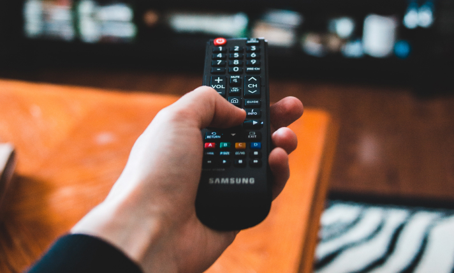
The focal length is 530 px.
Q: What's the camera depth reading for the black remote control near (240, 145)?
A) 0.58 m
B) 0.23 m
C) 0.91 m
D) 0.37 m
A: D)
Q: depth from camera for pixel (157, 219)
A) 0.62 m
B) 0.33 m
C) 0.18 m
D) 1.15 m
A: B)
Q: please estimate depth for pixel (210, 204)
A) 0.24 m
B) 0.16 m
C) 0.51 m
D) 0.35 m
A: D)
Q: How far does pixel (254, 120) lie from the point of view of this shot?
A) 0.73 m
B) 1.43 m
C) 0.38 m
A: C)
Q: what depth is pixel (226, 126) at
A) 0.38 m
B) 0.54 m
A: A)
